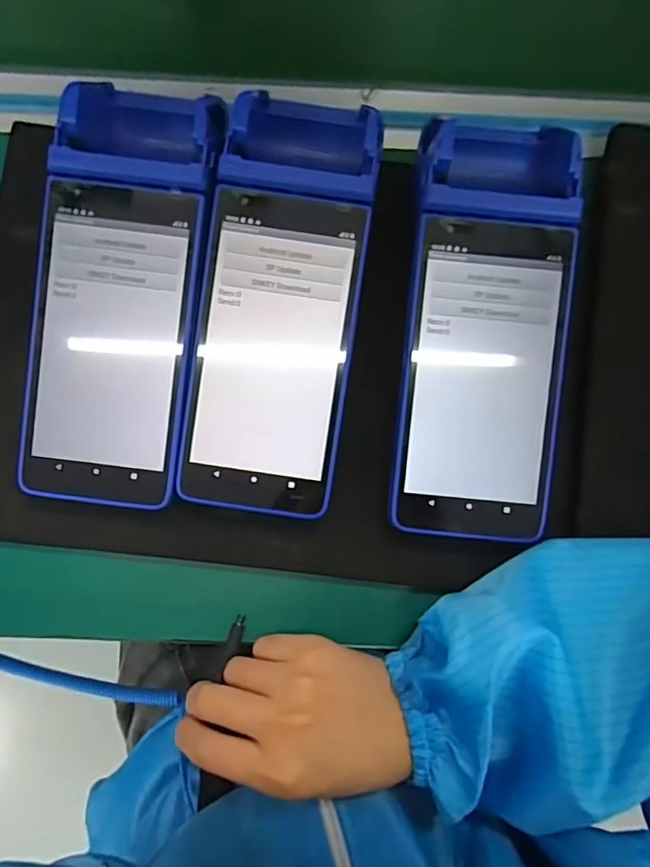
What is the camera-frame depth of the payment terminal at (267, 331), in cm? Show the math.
Opposite edges: (307, 104), (249, 511)
Physical size across the view ~ 22.0 cm
Size in pixels = sqrt((307 - 249)**2 + (511 - 104)**2) = 411 px
Focal length ~ 530 px
Depth = focal length * physical size / size in pixels = 530 * 22.0 / 411 = 28.4 cm
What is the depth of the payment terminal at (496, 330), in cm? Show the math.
Opposite edges: (504, 129), (469, 539)
Physical size across the view ~ 22.2 cm
Size in pixels = sqrt((504 - 469)**2 + (539 - 129)**2) = 411 px
Depth = focal length * physical size / size in pixels = 530 * 22.2 / 411 = 28.6 cm
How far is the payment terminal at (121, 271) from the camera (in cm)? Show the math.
Opposite edges: (144, 95), (83, 503)
Physical size across the view ~ 21.9 cm
Size in pixels = sqrt((144 - 83)**2 + (503 - 95)**2) = 413 px
Depth = focal length * physical size / size in pixels = 530 * 21.9 / 413 = 28.1 cm
